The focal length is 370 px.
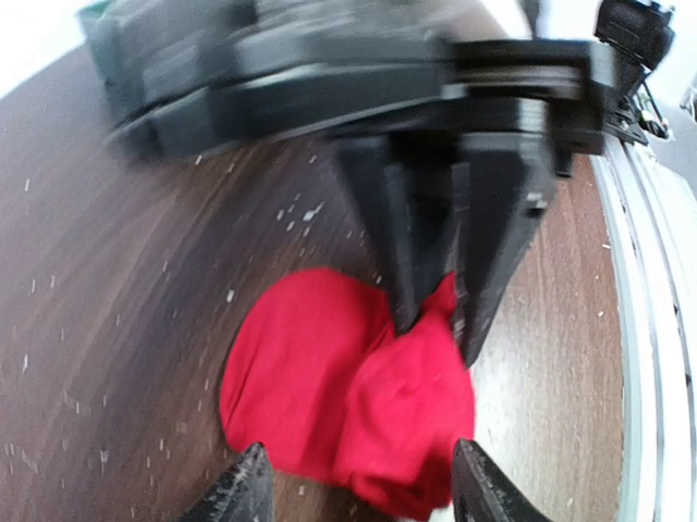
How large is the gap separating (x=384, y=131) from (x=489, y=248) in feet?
0.15

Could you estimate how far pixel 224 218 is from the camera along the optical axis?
18.9cm

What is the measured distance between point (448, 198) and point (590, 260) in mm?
128

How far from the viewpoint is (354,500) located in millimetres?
115

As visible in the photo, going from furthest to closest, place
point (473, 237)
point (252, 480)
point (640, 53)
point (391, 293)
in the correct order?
point (640, 53), point (391, 293), point (473, 237), point (252, 480)

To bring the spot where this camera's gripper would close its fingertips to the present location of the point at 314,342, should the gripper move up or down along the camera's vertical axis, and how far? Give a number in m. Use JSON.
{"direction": "up", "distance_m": 0.024}

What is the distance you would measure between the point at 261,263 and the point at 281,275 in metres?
0.01

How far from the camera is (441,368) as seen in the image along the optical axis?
111mm

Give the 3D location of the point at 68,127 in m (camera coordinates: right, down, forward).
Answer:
(-0.263, -0.130, 0.242)

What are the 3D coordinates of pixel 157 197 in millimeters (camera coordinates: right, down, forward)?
(-121, -44, 195)

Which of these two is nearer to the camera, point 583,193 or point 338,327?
point 338,327

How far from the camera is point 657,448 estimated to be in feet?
0.41

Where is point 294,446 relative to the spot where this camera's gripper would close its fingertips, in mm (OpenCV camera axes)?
(-24, 11, 27)

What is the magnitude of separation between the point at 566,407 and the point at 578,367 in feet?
0.08

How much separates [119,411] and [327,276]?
11.0 centimetres

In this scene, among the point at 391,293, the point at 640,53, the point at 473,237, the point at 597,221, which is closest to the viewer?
the point at 473,237

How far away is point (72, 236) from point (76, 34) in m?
0.50

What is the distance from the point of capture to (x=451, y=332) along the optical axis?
118mm

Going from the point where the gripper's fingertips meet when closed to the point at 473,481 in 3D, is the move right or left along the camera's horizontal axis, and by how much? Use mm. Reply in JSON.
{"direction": "right", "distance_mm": 26}

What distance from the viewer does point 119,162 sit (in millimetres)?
213

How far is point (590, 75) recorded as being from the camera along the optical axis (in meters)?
0.07

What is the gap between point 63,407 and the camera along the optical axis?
0.12m

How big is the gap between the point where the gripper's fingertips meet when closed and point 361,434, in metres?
0.007

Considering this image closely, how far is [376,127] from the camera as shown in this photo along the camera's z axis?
0.10 m

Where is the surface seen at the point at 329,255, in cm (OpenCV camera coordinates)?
(-1.4, -0.8, 17.9)

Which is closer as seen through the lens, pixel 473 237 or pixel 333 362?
pixel 473 237

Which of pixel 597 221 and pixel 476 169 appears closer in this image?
pixel 476 169
